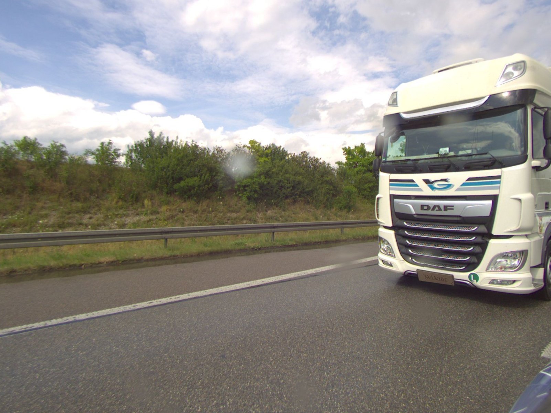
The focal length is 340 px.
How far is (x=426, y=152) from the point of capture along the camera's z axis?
19.2 ft

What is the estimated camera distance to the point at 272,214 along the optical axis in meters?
20.1

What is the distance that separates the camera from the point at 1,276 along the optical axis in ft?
22.3

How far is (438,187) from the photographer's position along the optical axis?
5.57 meters

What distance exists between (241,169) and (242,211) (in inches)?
107

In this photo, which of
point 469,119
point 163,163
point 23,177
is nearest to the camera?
point 469,119

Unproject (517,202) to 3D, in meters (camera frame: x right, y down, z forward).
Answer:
(3.39, -0.06, 4.79)

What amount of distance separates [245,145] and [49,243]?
18.1 m

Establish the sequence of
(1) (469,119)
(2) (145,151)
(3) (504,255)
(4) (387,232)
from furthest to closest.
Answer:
(2) (145,151) → (4) (387,232) → (1) (469,119) → (3) (504,255)

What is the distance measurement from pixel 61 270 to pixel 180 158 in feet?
38.5

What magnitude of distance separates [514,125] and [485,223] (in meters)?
2.53

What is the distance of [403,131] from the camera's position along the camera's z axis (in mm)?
6338

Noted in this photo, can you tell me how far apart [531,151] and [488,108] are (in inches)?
34.9

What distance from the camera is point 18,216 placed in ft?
40.5

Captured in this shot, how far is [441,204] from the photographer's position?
216 inches

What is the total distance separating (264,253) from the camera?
33.0 feet

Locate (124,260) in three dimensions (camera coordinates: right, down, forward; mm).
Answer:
(-3694, 1271, 8384)

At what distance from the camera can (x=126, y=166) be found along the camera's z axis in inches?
638

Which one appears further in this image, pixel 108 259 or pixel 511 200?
pixel 108 259

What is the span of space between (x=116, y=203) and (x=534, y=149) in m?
15.5

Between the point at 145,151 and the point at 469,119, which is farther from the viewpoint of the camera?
the point at 145,151

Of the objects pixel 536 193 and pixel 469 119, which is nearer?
pixel 536 193

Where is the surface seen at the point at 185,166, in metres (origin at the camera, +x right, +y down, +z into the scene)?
(-4.92, -2.12, 18.63)
